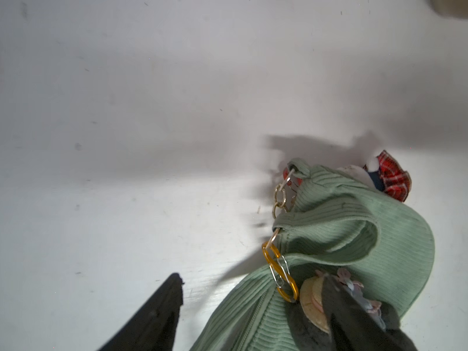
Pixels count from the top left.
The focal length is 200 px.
**Determine how far the end effector tips are from the yellow clip at [280, 273]. I need it in cm.**
9.3

